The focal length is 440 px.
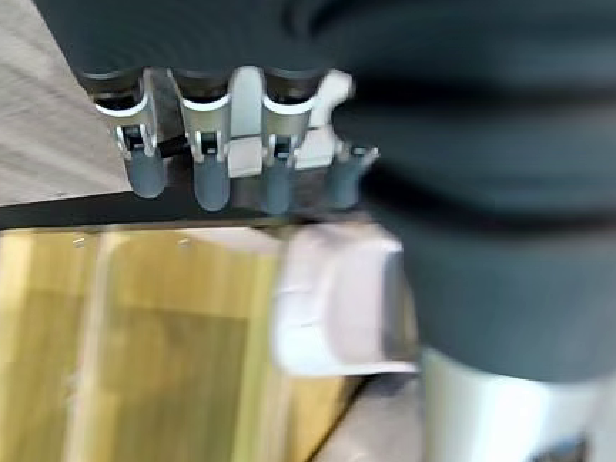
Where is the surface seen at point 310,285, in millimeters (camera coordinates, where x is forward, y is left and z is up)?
(204, -1, -26)

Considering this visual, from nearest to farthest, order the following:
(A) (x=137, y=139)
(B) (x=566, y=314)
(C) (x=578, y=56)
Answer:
(C) (x=578, y=56) → (B) (x=566, y=314) → (A) (x=137, y=139)

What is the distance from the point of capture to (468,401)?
3.54 inches

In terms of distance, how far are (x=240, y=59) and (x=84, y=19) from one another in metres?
0.024

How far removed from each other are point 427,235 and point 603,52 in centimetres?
2.8

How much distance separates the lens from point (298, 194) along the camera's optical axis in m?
0.221

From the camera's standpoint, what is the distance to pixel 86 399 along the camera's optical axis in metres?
0.314

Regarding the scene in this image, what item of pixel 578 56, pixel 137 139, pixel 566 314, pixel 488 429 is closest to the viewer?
pixel 578 56

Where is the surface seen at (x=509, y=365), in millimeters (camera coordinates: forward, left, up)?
(79, -35, -24)

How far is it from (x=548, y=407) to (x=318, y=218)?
0.500 feet

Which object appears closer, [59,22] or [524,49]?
[524,49]

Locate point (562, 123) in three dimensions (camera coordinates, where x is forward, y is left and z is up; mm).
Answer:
(47, -25, 10)

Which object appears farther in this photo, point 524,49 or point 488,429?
point 488,429

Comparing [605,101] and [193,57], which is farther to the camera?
[193,57]

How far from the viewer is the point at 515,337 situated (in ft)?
0.240

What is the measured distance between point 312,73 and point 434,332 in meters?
0.051

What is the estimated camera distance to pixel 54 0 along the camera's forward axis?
0.214 feet

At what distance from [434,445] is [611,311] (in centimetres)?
6.0

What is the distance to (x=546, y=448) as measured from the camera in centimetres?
9.7

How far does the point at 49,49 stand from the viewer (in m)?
0.553

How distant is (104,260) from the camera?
1.072ft

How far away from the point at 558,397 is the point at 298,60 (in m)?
0.074

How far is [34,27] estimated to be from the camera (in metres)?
0.540
